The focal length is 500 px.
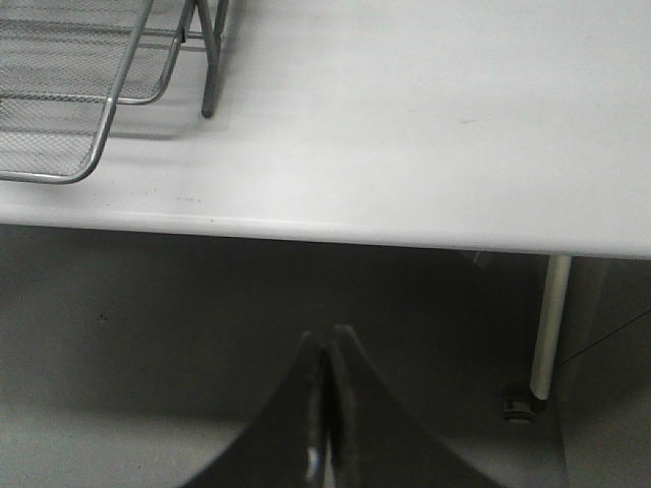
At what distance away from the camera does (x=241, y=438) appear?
0.072 m

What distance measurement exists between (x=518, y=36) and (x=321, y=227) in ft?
1.006

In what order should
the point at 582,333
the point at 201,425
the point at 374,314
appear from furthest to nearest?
the point at 374,314 > the point at 201,425 > the point at 582,333

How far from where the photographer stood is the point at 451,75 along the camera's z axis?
19.80 inches

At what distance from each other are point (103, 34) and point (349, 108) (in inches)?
10.44

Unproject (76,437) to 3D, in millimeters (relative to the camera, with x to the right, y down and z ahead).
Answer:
(-514, 430, 1059)

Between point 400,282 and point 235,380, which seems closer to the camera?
point 235,380

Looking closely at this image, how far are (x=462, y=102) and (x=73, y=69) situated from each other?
1.251 ft

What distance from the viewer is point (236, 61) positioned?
20.17 inches

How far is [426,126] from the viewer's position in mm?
471

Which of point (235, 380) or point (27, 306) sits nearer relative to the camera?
point (235, 380)

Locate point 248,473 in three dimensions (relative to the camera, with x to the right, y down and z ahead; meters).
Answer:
(-0.009, 0.030, 0.062)

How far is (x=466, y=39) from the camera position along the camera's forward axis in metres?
0.528

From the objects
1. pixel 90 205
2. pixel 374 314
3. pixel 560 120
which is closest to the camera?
pixel 90 205

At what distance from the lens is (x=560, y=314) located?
2.702 ft

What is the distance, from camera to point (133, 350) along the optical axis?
3.741ft

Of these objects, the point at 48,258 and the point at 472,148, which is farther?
the point at 48,258

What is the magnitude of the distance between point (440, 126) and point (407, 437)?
433 mm

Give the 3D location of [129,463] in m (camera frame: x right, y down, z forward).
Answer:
(-0.394, 0.472, 1.033)

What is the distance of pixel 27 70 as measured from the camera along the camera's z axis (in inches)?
19.59

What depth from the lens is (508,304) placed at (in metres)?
1.147

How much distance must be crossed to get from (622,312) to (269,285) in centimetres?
72.6

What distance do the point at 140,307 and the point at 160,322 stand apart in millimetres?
63
